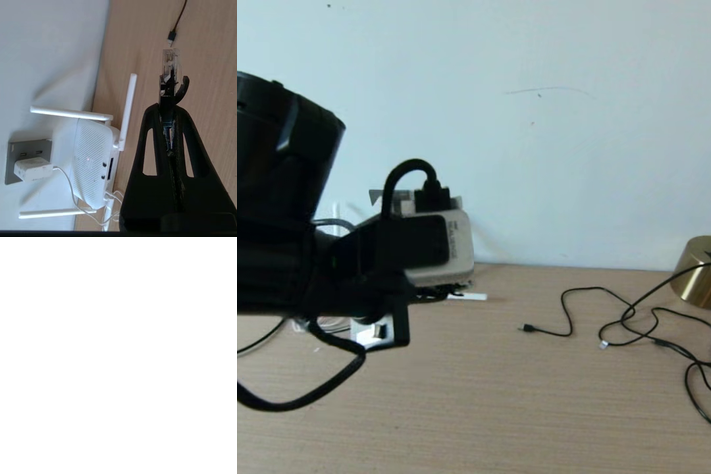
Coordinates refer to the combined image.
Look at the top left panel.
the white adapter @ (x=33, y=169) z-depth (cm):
41.8
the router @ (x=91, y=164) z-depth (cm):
54.4
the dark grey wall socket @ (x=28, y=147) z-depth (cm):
43.1
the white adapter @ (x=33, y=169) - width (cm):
4.5
